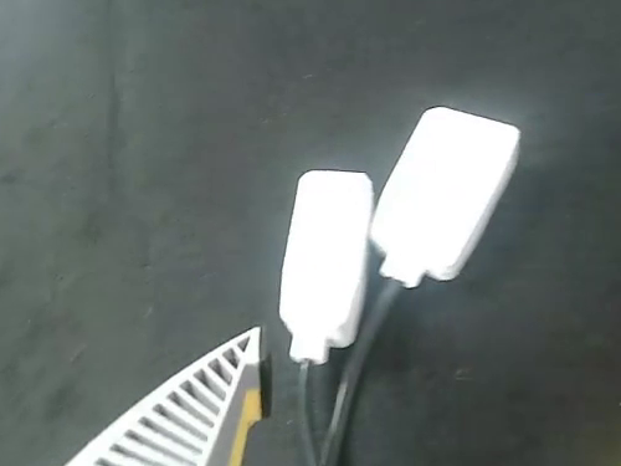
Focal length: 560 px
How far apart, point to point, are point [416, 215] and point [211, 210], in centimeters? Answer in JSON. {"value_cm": 8.3}
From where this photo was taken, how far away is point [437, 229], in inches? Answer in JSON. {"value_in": 6.8}
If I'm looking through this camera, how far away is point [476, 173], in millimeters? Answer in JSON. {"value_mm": 175}
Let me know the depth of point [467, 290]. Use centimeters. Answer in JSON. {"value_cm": 18.0}
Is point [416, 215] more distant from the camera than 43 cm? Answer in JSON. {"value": false}
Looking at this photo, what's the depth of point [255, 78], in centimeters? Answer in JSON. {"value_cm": 24.5}
